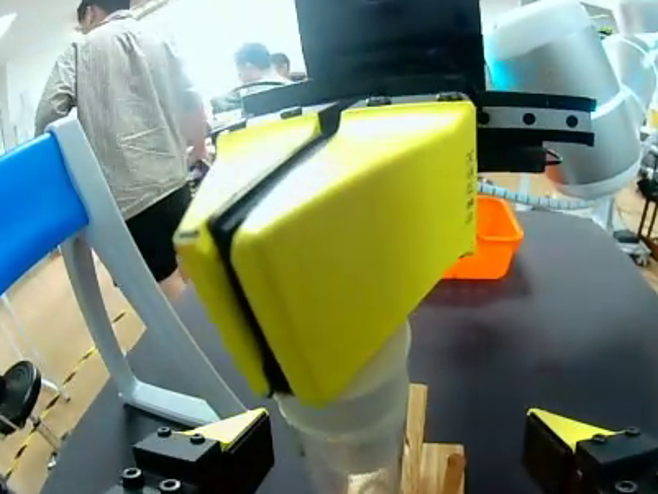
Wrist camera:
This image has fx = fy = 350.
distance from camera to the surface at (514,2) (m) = 3.605
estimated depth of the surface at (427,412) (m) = 0.261
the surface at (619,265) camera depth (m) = 0.398
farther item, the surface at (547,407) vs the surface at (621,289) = surface at (621,289)
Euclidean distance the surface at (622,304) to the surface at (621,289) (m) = 0.036
